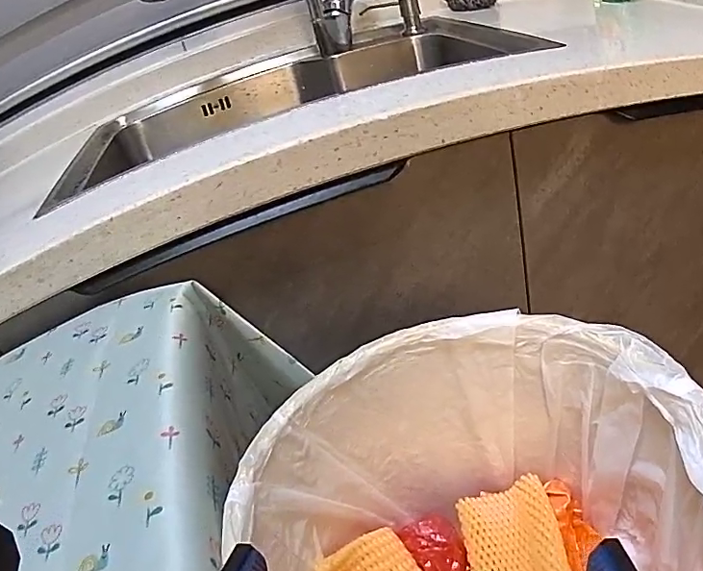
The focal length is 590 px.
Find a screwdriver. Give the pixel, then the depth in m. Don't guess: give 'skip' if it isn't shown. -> skip
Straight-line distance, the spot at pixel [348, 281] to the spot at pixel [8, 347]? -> 0.323 meters
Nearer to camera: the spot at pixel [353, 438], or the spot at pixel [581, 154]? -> The spot at pixel [353, 438]
